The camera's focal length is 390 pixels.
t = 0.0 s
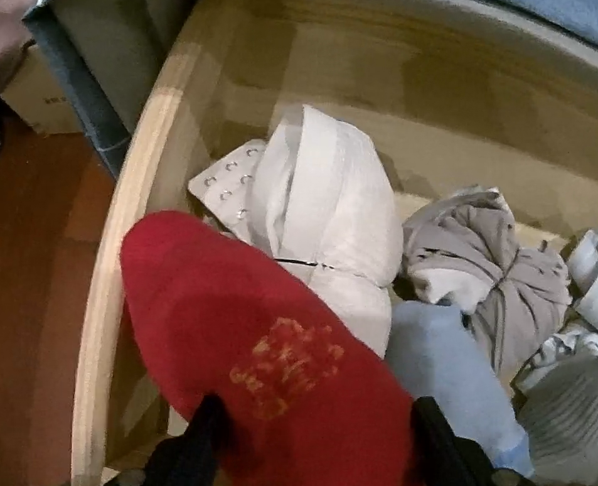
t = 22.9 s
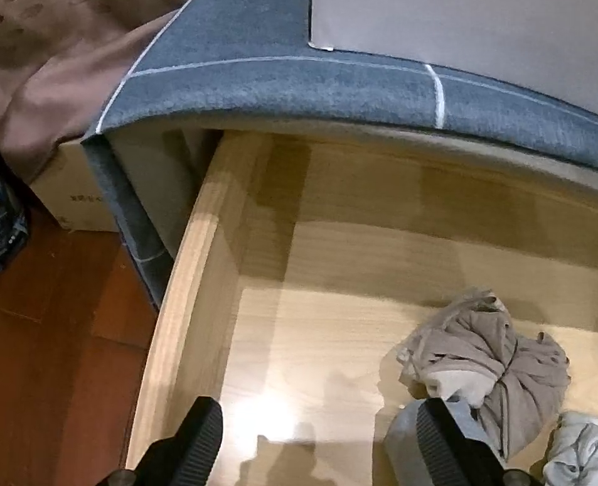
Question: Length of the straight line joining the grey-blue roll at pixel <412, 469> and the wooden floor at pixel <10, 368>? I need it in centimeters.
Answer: 69 centimeters

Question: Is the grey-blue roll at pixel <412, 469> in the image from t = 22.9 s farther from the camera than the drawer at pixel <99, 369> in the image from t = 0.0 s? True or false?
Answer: true

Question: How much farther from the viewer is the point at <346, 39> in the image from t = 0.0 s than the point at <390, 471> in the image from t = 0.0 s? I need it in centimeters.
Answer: 16 centimeters

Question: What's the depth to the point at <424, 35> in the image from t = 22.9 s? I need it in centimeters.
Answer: 14 centimeters

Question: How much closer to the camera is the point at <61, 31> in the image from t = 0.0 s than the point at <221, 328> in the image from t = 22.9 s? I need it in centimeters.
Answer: 10 centimeters

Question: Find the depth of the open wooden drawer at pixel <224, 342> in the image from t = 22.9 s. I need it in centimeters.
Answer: 22 centimeters

